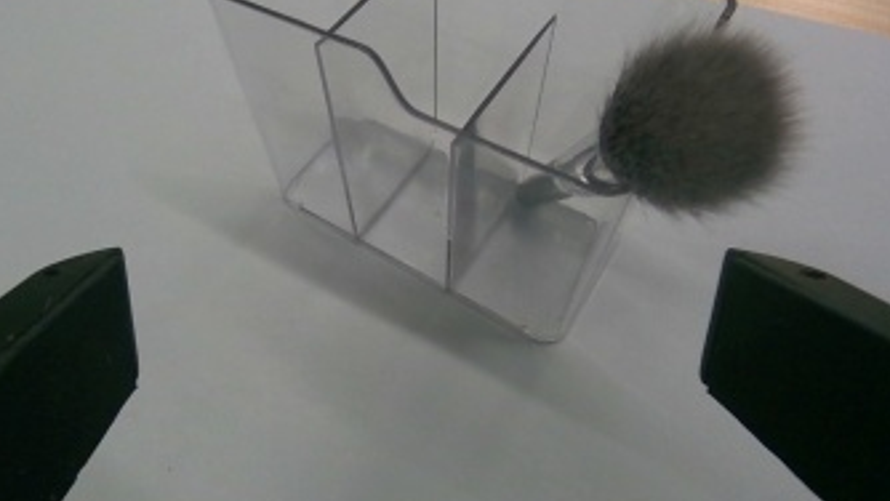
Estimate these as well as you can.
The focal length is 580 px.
Q1. If an object at the centre and the makeup brush @ (696, 137) were listed from left to right, would the makeup brush @ (696, 137) be listed before or after the centre object?
1. before
2. after
A1. 2. after

Q2. Which way should the wrist camera pan, right or left, to push the makeup brush @ (696, 137) out of the image soonest?
1. left
2. right
A2. 1. left

